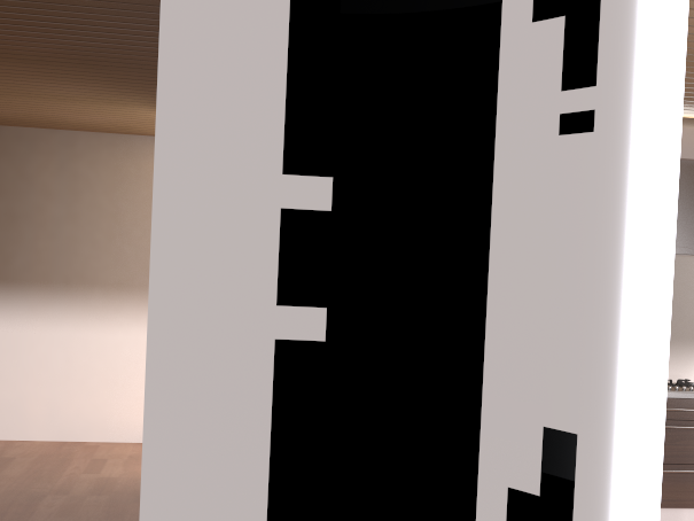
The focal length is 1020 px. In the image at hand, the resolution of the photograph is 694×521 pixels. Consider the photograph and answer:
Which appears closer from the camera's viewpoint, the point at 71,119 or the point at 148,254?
the point at 71,119

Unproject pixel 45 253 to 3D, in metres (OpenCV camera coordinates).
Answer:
(-2.60, -0.06, 8.92)

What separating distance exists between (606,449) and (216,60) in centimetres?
155

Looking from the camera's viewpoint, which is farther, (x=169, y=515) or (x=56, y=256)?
(x=56, y=256)

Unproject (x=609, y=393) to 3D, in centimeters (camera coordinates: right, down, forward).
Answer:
(76, 39, 291)

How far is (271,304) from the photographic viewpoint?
9.16 ft

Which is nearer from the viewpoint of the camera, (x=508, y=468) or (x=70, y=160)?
(x=508, y=468)

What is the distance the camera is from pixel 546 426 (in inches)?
114

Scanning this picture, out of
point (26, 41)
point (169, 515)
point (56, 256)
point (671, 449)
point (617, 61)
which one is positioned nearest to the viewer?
point (169, 515)

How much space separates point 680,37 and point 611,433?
1178 mm

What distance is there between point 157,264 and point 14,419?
6.70 m

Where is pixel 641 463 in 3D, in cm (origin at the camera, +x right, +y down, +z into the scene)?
(87, 60, 295)

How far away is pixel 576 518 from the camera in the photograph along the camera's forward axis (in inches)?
114

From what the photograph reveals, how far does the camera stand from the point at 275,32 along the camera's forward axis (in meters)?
2.80

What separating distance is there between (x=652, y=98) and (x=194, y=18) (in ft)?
4.31

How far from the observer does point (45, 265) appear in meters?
8.92

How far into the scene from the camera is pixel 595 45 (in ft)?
9.57

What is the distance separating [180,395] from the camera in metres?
2.76

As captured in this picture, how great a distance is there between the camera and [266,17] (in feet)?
9.17

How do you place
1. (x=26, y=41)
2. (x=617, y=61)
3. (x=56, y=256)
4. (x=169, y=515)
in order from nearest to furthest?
(x=169, y=515) < (x=617, y=61) < (x=26, y=41) < (x=56, y=256)

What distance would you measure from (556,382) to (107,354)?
263 inches

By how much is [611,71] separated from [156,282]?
1.42 m

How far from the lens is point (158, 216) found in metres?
2.75
